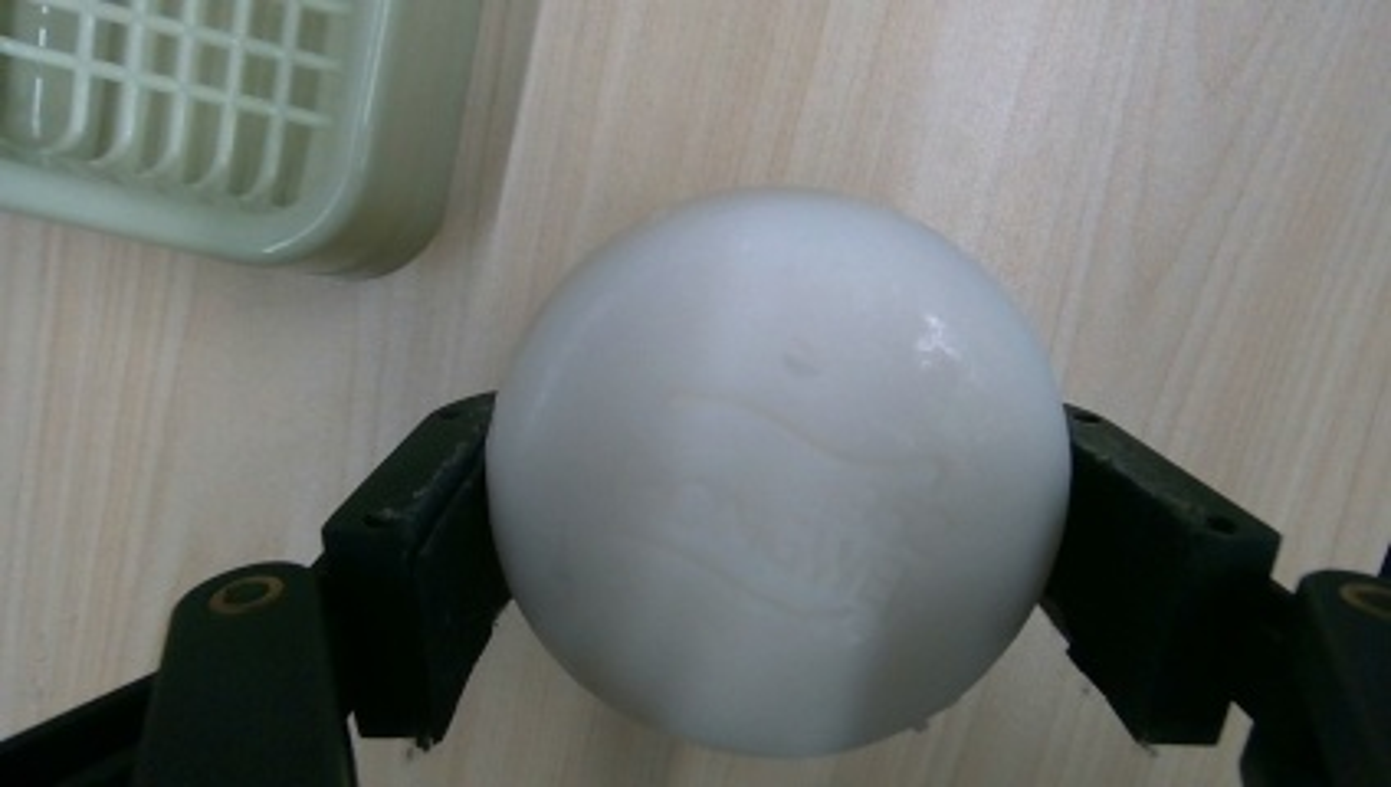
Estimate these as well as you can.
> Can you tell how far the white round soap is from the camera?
About 2.7 inches
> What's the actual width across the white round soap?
About 2.4 inches
